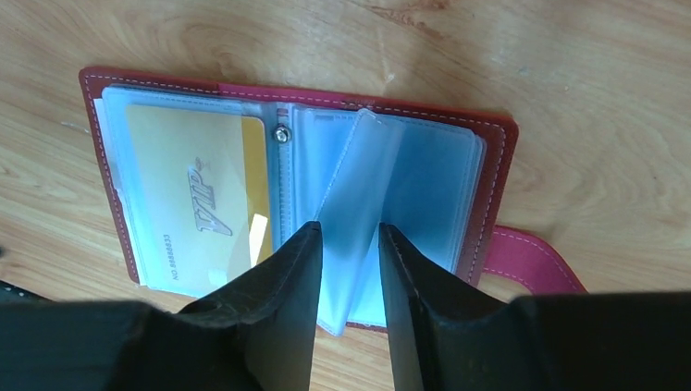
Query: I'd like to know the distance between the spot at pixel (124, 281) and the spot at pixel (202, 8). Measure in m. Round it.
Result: about 0.14 metres
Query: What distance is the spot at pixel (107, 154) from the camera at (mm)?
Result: about 160 millimetres
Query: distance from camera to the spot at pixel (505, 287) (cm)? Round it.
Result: about 16 centimetres
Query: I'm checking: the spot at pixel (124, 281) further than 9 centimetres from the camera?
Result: yes
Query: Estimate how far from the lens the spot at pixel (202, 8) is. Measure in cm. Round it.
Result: about 13 centimetres
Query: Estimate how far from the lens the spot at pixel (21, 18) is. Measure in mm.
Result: about 146 millimetres
